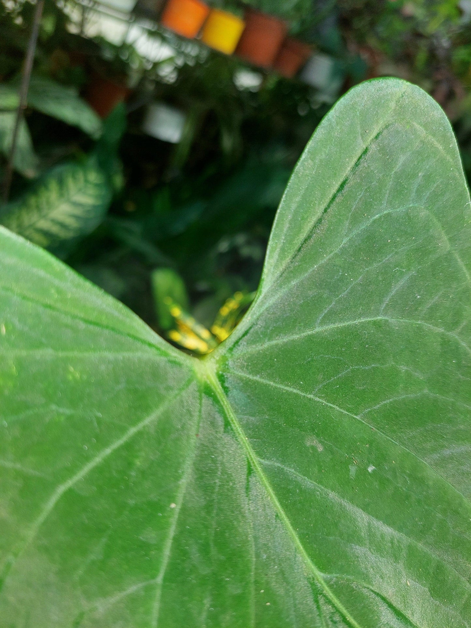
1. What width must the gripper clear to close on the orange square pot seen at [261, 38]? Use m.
around 0.11 metres
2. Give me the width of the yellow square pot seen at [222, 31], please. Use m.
around 0.10 metres
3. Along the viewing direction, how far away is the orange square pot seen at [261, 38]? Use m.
around 1.40 metres
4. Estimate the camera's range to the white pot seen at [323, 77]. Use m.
around 1.55 metres
